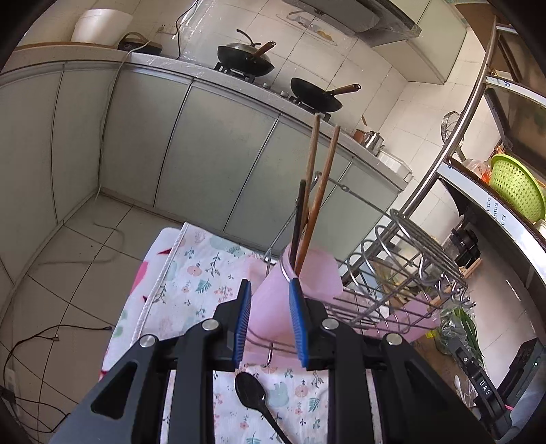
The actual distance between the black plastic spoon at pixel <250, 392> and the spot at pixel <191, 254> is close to 22.3 cm.
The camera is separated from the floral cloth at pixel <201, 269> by 31.3 cm.
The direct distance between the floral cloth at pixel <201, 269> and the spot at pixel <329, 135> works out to 78.1 cm.
